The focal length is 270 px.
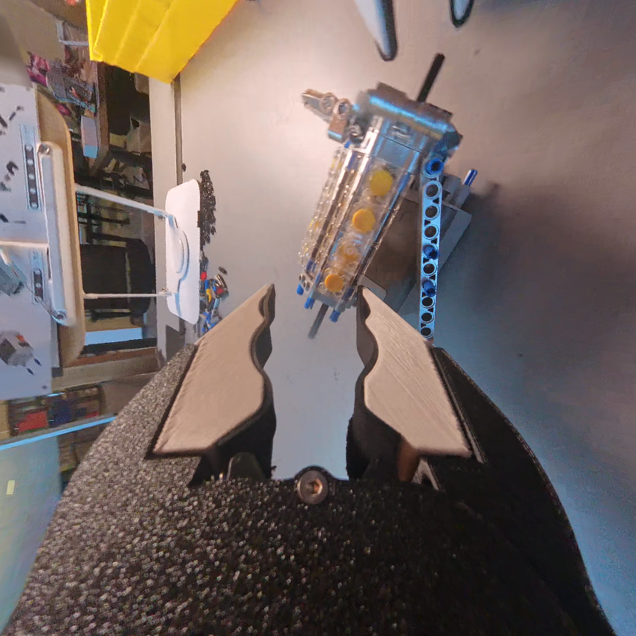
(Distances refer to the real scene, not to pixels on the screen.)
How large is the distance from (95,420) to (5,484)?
1.05 meters

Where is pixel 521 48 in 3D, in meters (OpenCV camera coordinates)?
(0.098, -0.129, 0.128)

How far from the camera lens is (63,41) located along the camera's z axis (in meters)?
1.30

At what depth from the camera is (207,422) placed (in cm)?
6.8

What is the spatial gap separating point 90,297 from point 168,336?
0.649ft

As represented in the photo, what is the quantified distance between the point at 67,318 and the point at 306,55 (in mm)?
386

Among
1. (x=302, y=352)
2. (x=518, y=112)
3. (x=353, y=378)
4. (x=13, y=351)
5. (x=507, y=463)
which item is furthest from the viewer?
(x=13, y=351)

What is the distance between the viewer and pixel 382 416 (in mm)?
70

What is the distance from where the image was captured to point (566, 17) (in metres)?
0.12

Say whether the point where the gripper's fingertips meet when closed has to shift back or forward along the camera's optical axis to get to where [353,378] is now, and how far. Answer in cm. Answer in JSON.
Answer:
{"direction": "forward", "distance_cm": 6.5}

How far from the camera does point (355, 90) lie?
19.7cm

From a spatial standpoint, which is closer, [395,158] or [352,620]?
[352,620]

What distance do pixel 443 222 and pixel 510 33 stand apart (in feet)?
0.31

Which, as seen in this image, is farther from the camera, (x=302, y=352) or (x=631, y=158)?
(x=302, y=352)

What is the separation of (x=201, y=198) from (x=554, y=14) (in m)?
0.39

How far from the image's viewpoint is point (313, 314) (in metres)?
0.25

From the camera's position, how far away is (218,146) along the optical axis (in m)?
0.35

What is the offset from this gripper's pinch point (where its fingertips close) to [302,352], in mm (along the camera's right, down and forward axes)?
(-15, 48, 107)

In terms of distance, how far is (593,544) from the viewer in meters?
0.12

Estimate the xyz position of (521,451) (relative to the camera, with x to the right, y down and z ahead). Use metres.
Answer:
(0.048, 0.031, 0.062)

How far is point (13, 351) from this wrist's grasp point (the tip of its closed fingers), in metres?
0.37

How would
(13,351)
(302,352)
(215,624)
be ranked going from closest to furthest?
1. (215,624)
2. (302,352)
3. (13,351)

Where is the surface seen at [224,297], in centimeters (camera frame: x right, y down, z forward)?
(-12.9, -2.9, 37.0)

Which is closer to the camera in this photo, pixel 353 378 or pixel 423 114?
pixel 423 114

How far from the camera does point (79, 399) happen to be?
3.98m

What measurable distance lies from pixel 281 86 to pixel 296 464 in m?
0.37

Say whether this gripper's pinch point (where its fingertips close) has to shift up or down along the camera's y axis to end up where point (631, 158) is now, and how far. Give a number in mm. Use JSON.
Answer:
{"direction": "up", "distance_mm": 49}
